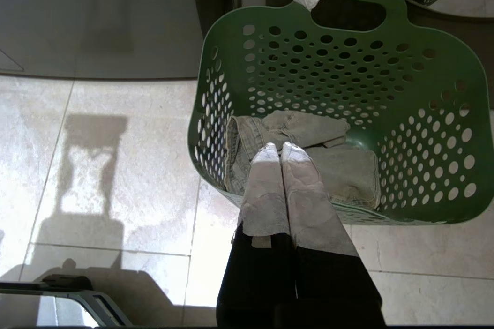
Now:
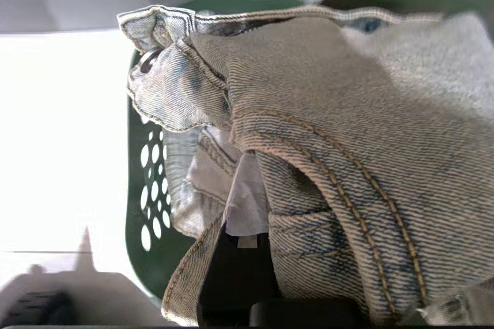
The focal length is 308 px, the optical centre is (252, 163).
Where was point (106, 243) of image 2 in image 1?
[144, 234]
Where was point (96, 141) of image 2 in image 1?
[151, 149]
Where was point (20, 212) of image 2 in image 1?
[79, 201]
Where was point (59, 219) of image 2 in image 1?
[109, 210]
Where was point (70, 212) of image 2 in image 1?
[119, 204]
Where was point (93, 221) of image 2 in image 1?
[136, 213]
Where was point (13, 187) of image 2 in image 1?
[79, 181]
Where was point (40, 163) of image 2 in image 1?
[105, 163]
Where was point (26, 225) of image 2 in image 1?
[81, 213]
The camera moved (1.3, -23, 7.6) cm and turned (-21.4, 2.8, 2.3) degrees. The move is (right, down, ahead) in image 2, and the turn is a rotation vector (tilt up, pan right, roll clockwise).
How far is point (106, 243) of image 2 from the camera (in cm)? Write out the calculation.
Same point in image 1: (144, 234)
Lens distortion: small
Corrected for the turn = (144, 234) rotated by (21.4, -2.8, -2.3) degrees = (129, 122)
Disparity in y = 122 - 243 = -121 px
Pixels from centre = 122 - 163 = -41 px
Depth = (focal length × move down - pixels from centre × move ahead) / disparity = (308 × (-23) - (-41) × 7.6) / (-121) = (-7084 - (-311.6)) / (-121) = -6772.4 / (-121) = 56.0 cm
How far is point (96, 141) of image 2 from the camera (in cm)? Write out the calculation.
Same point in image 1: (151, 149)
Lens distortion: small
Corrected for the turn = (151, 149) rotated by (21.4, -2.8, -2.3) degrees = (121, 29)
Disparity in y = 29 - 141 = -112 px
Pixels from centre = 29 - 163 = -134 px
Depth = (focal length × move down - pixels from centre × move ahead) / disparity = (308 × (-23) - (-134) × 7.6) / (-112) = (-7084 - (-1018.4)) / (-112) = -6065.6 / (-112) = 54.2 cm
